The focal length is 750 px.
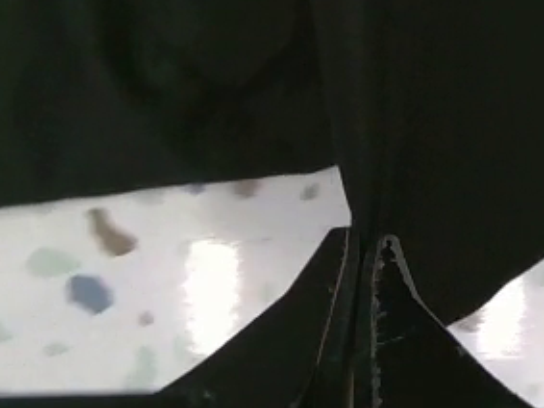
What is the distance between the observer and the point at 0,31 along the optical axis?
250mm

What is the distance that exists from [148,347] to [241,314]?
0.03 metres

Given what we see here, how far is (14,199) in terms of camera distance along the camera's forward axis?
0.877ft

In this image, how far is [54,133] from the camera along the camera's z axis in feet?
0.85

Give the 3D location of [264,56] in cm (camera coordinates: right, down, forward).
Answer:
(-0.2, -4.8, 24.5)

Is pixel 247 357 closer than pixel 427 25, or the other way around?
pixel 247 357

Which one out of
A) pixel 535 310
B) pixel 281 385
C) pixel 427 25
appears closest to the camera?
pixel 281 385

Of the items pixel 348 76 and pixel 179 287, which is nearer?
pixel 348 76

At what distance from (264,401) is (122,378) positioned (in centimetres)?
21.4

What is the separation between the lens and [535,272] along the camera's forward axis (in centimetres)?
26.2

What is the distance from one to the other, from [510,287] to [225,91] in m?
0.12

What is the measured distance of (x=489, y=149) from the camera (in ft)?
0.81

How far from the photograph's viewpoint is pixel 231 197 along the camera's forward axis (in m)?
0.26

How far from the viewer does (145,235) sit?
0.27 m

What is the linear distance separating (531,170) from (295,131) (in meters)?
0.08

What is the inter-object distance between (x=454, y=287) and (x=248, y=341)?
6.84 inches

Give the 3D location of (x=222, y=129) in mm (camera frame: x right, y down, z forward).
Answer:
(-16, -25, 254)

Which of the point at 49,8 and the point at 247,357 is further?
the point at 49,8

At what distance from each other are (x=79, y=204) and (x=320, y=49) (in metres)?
0.10

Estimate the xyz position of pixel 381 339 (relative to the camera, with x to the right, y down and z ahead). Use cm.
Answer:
(1.3, 1.6, 9.2)

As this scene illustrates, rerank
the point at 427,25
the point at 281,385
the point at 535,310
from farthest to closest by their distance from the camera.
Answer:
1. the point at 535,310
2. the point at 427,25
3. the point at 281,385

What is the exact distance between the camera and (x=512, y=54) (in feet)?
0.79

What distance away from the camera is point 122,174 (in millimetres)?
260
